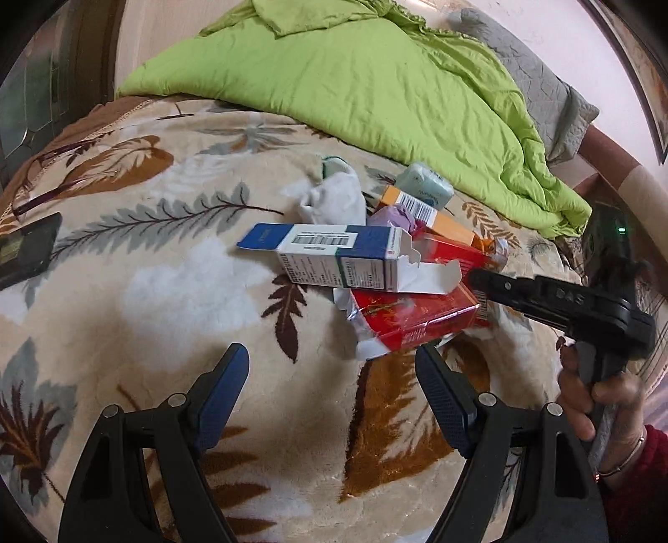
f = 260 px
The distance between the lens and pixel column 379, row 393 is 0.15 m.
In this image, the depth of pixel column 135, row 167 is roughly 0.20 m.
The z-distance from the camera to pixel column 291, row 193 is 0.24 m.
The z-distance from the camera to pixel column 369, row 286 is 0.16 m.
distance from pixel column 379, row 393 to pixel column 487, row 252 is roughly 0.18 m
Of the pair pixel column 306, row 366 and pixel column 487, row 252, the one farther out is pixel column 487, row 252.
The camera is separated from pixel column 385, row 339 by 0.14 m.
